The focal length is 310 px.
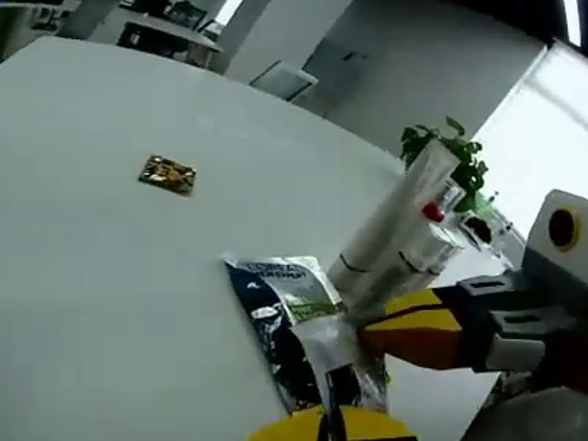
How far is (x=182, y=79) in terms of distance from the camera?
74.8 cm

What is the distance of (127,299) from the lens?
18.8 centimetres

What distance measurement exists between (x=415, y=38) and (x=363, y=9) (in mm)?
924

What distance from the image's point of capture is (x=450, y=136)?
2.437 meters

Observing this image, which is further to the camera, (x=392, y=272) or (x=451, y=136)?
(x=451, y=136)

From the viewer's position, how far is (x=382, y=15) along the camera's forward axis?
2.936 meters

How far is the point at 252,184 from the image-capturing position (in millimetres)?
435

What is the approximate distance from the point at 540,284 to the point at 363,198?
52.3 centimetres

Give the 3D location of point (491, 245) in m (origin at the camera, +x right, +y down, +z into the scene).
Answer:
(1.051, 0.100, 1.404)

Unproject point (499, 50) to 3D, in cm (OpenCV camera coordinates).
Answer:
(183.6, -171.2, 208.6)

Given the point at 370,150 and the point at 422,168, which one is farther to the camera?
the point at 370,150

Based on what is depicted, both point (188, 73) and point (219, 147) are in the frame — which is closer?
point (219, 147)

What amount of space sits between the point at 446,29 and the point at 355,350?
3.439 meters

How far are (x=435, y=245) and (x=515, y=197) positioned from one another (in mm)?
2405

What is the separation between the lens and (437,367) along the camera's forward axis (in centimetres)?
13.1

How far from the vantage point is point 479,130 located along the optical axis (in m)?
2.254

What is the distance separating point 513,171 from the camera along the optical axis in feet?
6.696

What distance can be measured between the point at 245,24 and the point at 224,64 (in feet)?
1.487

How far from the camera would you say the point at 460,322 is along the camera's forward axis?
0.132 meters

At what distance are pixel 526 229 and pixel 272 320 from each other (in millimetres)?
2489

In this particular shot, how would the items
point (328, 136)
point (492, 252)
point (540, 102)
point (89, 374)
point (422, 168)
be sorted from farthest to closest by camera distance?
point (540, 102), point (492, 252), point (328, 136), point (422, 168), point (89, 374)

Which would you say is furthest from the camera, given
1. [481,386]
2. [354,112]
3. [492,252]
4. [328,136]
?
[354,112]

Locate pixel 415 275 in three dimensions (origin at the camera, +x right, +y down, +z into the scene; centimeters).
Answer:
(11.6, 5.1, 27.4)
